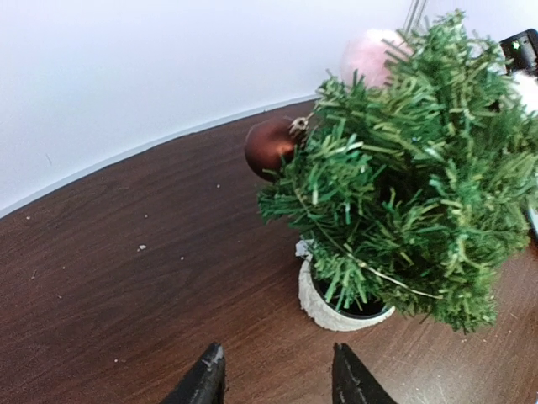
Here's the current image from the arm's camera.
To line the brown bauble up vertically with the pink pompom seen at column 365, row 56 in the picture, must the brown bauble slide to the left?
No
Should someone behind the camera, looking the same way, grab the pink pompom with their left or right hand to avoid reaching across their body?
Right
Turn the image a quarter turn counterclockwise. Which of the pink pompom or the brown bauble would then be further right?
The brown bauble
With image rows numbered from the top starting at zero, is the row number of the brown bauble larger than that of the pink pompom?
Yes
